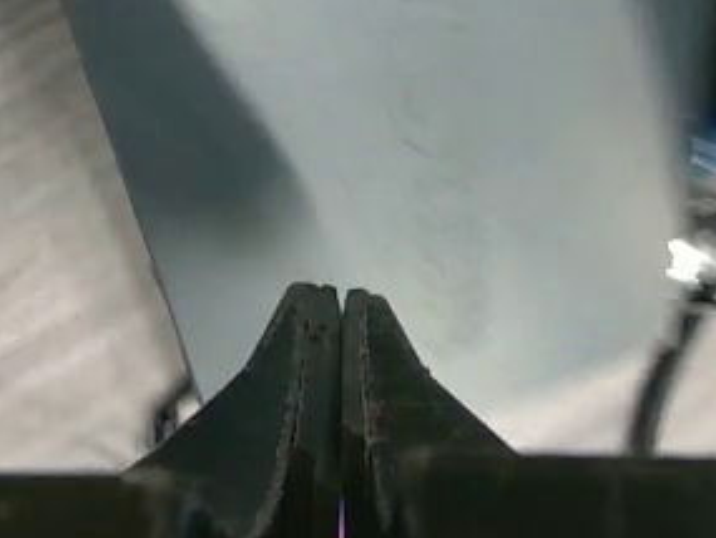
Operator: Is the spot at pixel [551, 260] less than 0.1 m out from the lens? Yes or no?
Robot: no
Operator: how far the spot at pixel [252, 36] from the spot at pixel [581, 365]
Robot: roughly 111 mm
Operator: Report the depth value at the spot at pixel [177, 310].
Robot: roughly 156 mm
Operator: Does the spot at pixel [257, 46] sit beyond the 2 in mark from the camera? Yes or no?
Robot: yes
